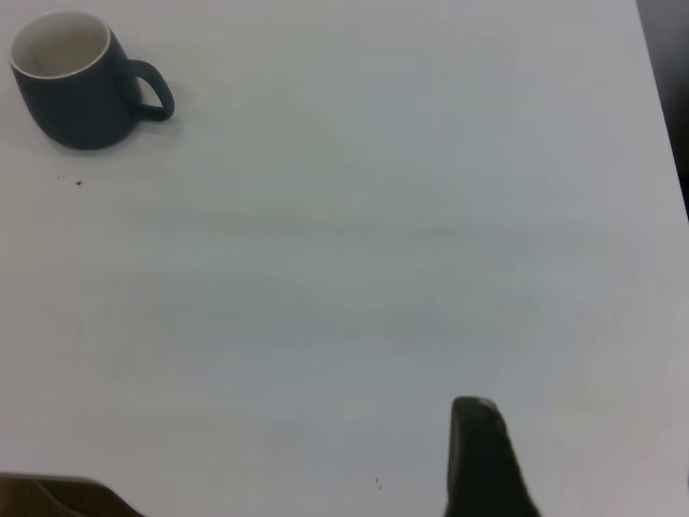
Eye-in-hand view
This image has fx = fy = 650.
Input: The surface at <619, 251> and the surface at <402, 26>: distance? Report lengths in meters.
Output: The distance is about 0.306 m.
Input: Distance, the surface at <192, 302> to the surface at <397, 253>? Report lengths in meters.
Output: Approximately 0.170 m.
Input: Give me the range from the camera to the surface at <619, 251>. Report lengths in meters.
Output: Its depth is about 0.537 m.
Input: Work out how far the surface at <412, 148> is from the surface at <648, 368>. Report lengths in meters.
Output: Estimated: 0.263 m.
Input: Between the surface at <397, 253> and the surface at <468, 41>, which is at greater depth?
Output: The surface at <468, 41> is the farther one.
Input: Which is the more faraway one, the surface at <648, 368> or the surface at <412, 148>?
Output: The surface at <412, 148>, by depth.
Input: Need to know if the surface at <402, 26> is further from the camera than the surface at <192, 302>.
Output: yes
